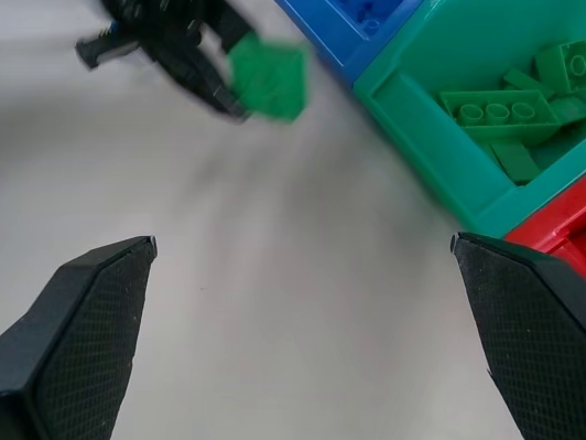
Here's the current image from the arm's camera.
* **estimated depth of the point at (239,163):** 24.6 cm.
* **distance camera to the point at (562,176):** 17.5 cm.
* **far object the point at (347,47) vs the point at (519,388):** The point at (347,47).
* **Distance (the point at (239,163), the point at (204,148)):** 2.4 cm.
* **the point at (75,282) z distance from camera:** 6.9 cm.
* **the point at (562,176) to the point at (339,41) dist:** 14.3 cm.
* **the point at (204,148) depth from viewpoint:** 25.1 cm.
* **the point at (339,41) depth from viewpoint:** 25.4 cm.
